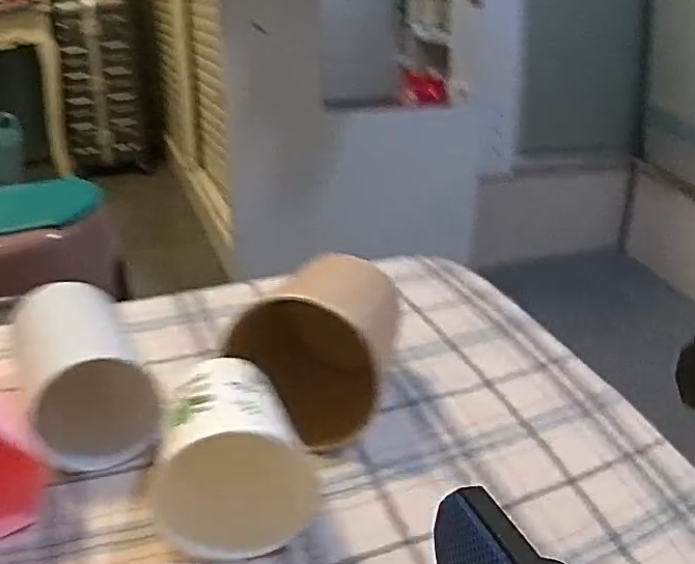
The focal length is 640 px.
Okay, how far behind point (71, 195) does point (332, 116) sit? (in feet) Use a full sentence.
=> With point (71, 195) set to zero depth, point (332, 116) sits at 1.7 feet.
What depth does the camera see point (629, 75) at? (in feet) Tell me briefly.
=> The camera sees point (629, 75) at a depth of 5.5 feet.
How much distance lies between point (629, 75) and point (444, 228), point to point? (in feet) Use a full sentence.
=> The direct distance between point (629, 75) and point (444, 228) works out to 2.5 feet.
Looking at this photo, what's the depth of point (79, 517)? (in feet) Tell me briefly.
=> Point (79, 517) appears at a camera distance of 0.9 feet.
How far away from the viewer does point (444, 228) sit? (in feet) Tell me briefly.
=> The camera is separated from point (444, 228) by 5.2 feet.
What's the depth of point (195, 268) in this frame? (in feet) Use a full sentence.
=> The distance from the camera to point (195, 268) comes out to 5.5 feet.
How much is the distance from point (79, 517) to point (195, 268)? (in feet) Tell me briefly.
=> Straight-line distance, point (79, 517) to point (195, 268): 4.8 feet.
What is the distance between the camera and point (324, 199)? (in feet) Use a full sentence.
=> In this image, the depth of point (324, 199) is roughly 4.7 feet.
